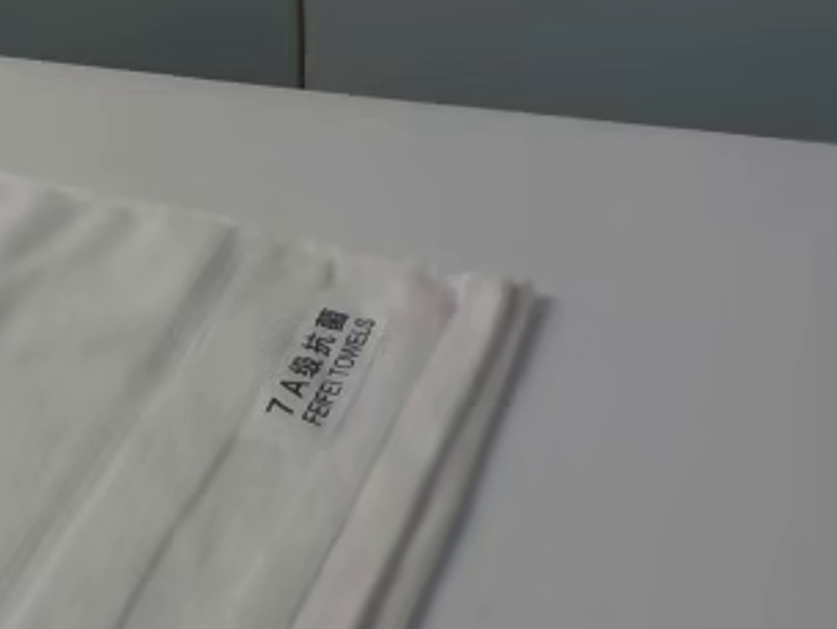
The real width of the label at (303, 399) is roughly 2.7 centimeters.
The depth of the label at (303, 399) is 51.7 centimeters.
